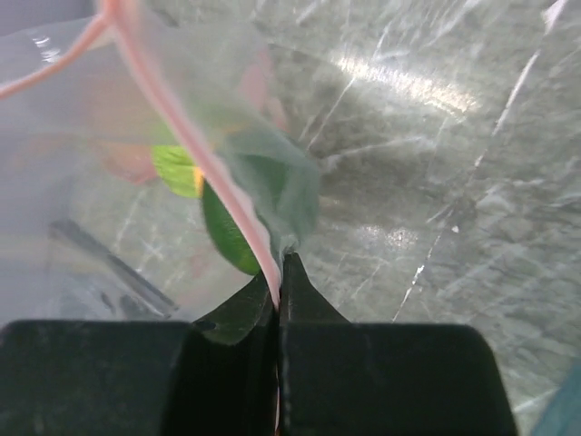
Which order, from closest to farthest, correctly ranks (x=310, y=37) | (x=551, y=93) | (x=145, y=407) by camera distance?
(x=145, y=407) < (x=551, y=93) < (x=310, y=37)

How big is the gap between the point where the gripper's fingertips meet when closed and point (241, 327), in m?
0.076

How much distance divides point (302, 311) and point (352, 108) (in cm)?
26.0

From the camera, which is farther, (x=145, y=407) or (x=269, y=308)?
(x=269, y=308)

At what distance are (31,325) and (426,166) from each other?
0.959 ft

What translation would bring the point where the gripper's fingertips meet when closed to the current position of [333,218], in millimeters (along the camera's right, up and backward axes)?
(40, 16, -191)

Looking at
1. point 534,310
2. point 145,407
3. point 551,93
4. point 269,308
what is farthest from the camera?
point 534,310

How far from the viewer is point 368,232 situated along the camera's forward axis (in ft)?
1.068

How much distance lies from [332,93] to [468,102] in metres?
0.113

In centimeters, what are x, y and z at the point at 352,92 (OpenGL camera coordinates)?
(4.8, 10.8, -30.9)

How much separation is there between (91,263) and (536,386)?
23.28 inches

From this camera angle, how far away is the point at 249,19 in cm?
34.6

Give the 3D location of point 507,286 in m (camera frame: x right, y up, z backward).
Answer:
(0.165, -0.055, -0.277)

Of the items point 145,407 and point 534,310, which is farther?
point 534,310

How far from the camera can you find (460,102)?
0.270m

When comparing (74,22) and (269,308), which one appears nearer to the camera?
(269,308)

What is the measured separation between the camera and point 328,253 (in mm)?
350

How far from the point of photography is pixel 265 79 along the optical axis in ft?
1.144

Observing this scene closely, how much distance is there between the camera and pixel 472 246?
28.4 cm

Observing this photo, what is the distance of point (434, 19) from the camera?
269mm

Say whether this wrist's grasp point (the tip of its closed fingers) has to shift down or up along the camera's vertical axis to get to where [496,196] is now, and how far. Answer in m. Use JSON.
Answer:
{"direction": "up", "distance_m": 0.033}

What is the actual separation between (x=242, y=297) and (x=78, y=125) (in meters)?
0.499

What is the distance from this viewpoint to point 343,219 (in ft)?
1.099

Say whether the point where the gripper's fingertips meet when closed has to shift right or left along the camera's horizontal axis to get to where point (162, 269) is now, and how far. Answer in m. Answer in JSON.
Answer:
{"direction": "left", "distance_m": 0.175}

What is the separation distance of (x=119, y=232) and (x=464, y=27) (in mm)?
484

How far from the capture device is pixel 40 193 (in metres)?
0.554

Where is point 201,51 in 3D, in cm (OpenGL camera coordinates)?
(-10.3, 17.6, -37.9)
